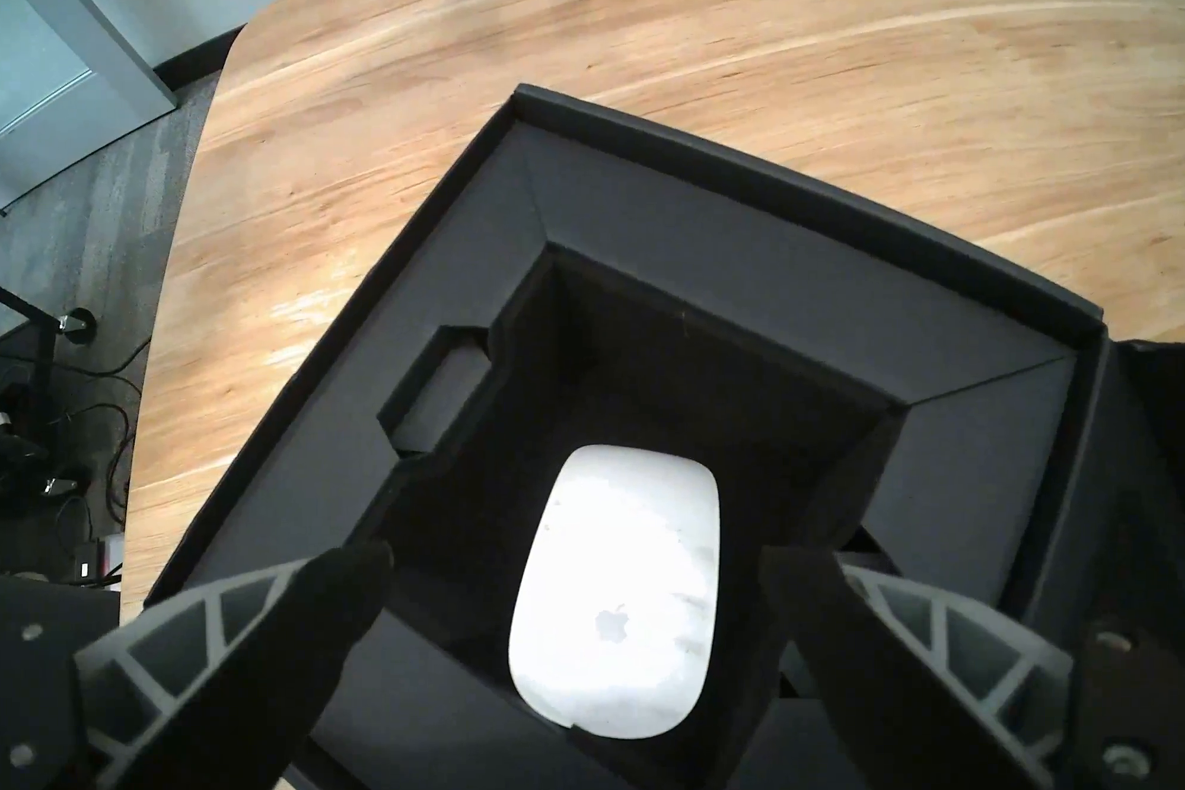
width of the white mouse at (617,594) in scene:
5.7cm.
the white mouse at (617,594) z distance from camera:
16.4cm.
